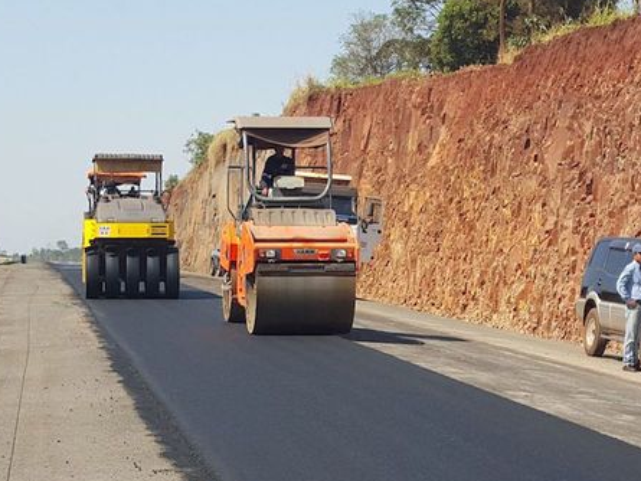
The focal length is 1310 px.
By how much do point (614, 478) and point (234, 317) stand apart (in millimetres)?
15654

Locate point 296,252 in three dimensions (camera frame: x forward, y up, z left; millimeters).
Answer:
(22011, -206, 411)

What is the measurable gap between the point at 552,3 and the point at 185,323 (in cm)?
2767

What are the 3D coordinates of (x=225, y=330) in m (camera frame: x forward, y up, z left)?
(24.32, -1.67, 1.76)

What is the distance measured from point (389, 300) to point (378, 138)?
878 centimetres

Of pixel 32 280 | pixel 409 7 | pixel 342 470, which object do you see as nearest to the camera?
pixel 342 470

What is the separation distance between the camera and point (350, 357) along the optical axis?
19.6m

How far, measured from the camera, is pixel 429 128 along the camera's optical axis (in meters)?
45.4

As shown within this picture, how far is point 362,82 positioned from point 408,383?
134 ft

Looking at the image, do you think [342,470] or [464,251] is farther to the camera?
[464,251]

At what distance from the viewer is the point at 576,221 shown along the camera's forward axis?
31468 millimetres

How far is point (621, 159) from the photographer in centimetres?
3002

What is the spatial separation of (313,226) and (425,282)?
18.7 metres

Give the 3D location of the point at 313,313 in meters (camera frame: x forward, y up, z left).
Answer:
(22.46, -1.25, 0.12)

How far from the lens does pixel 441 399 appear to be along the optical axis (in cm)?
1513

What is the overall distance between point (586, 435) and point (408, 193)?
32583 millimetres

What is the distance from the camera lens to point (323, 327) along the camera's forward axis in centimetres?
2292

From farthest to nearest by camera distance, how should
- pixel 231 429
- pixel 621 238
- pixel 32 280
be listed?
pixel 32 280
pixel 621 238
pixel 231 429

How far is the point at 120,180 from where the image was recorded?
36.8m

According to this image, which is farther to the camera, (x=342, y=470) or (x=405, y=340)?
(x=405, y=340)

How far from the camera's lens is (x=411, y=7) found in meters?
68.4

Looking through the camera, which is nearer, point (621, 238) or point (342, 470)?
point (342, 470)

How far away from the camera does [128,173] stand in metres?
36.5
